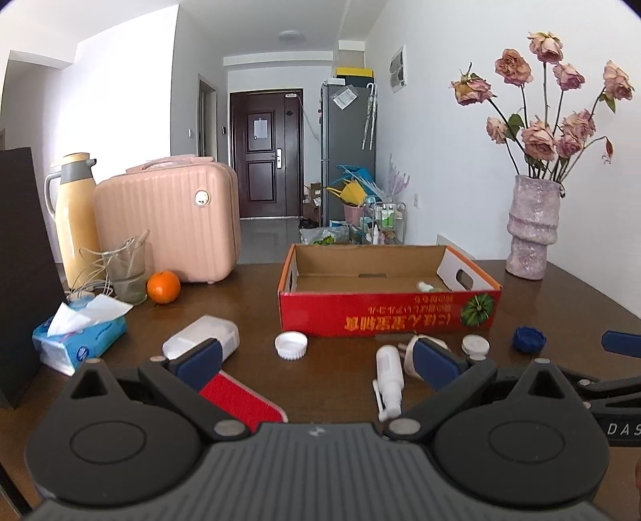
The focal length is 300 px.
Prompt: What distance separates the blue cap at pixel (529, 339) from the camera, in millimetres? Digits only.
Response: 343

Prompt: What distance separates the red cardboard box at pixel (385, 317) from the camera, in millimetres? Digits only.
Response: 395

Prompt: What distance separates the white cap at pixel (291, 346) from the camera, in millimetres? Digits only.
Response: 369

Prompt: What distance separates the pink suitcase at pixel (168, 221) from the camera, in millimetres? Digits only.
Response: 507

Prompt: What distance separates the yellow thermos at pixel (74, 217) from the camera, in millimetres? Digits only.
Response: 487

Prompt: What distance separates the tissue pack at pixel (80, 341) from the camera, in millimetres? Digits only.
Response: 293

